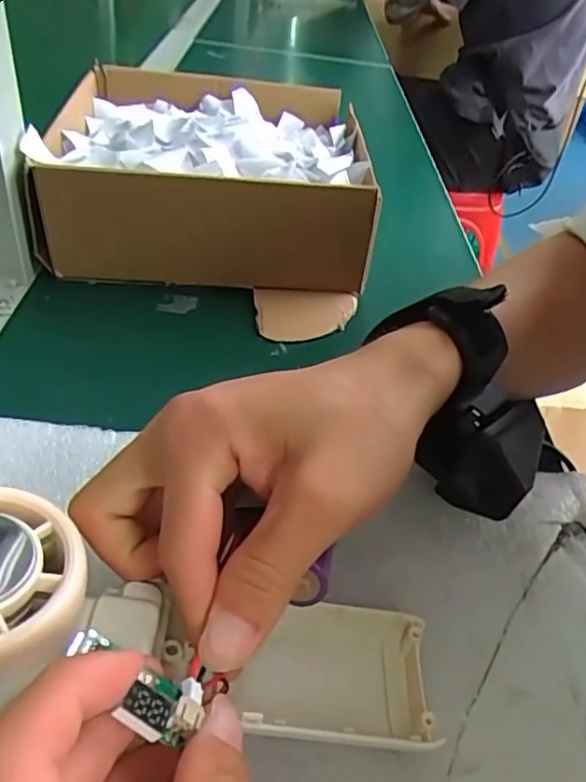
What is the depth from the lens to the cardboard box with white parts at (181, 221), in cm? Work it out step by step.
Edges: (27, 203), (380, 203)
Actual size across the view ≈ 25.0 cm
Apparent size = 380 − 27 = 353 px
Focal length ≈ 620 px
Distance = focal length × actual size ÷ apparent size = 620 × 25.0 ÷ 353 = 43.9 cm
